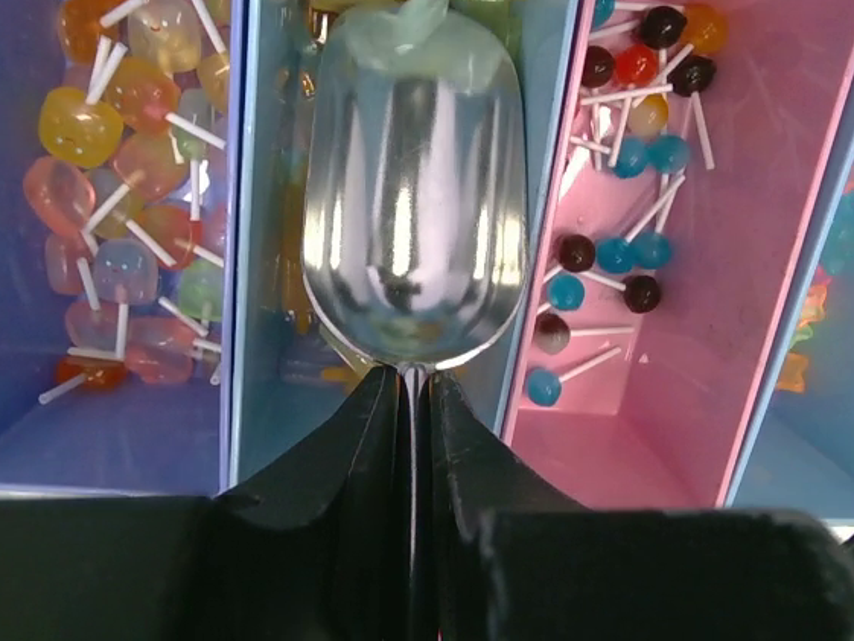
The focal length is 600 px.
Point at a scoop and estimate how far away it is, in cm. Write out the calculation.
Position in the image: (414, 245)
Opposite edges: (306, 191), (525, 191)
Size in pixels = 525 - 306 = 219 px
Actual size ≈ 5.4 cm
Distance = focal length · actual size / size in pixels = 600 · 5.4 / 219 = 14.8 cm
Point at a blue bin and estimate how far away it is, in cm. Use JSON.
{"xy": [834, 451], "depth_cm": 21.9}
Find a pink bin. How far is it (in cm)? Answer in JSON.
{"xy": [644, 431], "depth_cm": 21.7}
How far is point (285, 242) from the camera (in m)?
0.192
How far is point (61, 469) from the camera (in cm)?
16.1
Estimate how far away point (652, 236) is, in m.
0.214
